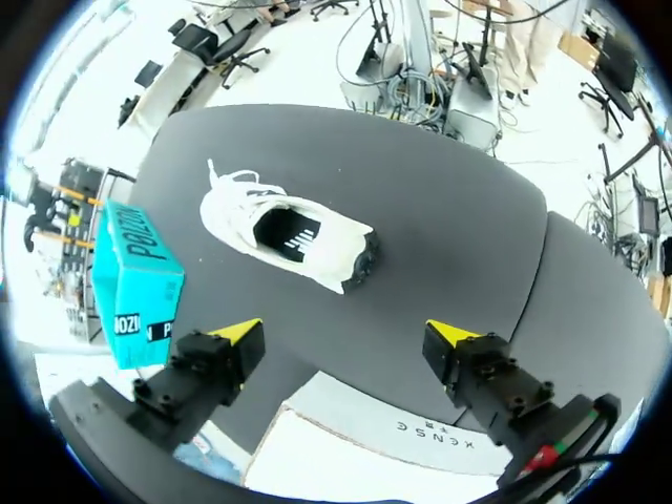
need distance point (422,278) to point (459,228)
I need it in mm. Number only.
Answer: 81
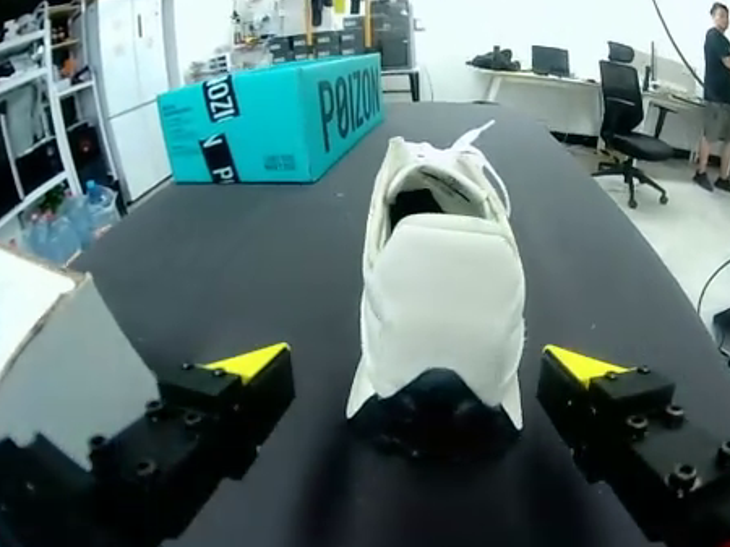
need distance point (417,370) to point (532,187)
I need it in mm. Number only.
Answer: 369
